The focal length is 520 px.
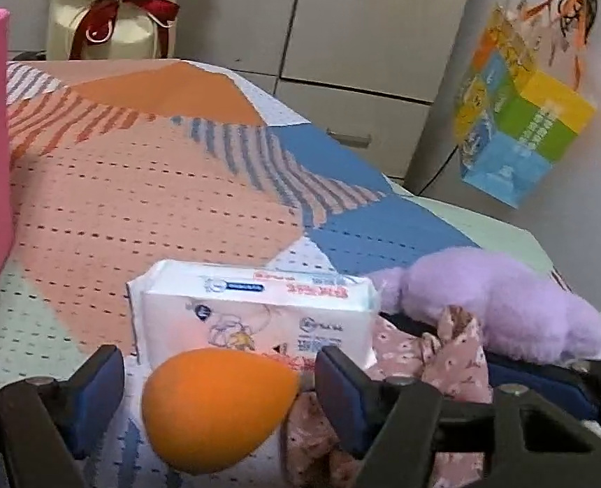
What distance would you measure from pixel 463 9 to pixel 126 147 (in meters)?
0.924

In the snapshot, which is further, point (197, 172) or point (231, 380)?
point (197, 172)

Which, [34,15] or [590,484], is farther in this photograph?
[34,15]

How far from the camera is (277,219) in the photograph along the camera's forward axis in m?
0.259

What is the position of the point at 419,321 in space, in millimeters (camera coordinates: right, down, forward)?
(53, 33, 223)

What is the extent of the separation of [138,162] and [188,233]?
0.157ft

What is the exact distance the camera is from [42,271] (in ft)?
0.691

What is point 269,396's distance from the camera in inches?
6.48

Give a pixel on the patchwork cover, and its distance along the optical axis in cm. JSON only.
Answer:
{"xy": [140, 195], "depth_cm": 24.3}

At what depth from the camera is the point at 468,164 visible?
0.705 metres

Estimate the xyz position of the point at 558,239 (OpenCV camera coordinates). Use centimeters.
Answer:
(37.9, -0.4, 69.7)

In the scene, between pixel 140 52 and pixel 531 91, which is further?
pixel 140 52

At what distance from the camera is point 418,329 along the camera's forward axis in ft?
0.715

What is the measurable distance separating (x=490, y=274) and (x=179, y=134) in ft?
0.600

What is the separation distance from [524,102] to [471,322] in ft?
1.767

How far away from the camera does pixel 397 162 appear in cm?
116.5

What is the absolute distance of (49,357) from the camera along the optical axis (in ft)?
0.586

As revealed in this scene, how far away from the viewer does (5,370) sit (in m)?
0.167
